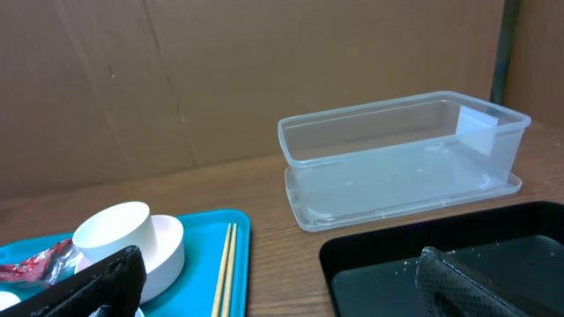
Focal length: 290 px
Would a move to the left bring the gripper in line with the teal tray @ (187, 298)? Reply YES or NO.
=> YES
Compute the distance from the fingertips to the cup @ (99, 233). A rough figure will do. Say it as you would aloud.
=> Three hundred four millimetres
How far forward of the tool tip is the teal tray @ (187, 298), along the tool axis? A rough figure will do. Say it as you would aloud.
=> One hundred fifty millimetres
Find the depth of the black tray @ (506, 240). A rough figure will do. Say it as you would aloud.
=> Three hundred twenty-one millimetres
